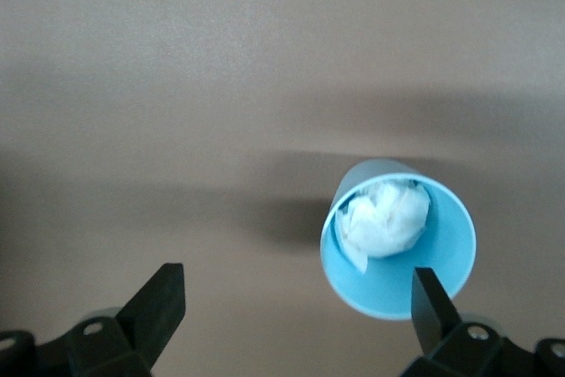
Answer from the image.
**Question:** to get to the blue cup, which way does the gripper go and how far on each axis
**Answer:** Right by 2 in, down by 1 in and forward by 2 in.

